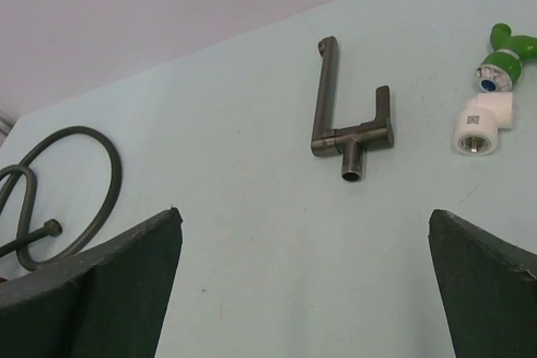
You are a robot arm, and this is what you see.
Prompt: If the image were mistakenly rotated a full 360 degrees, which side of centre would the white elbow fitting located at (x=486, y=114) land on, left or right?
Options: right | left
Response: right

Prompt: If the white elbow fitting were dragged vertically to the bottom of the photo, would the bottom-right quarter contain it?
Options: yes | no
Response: yes

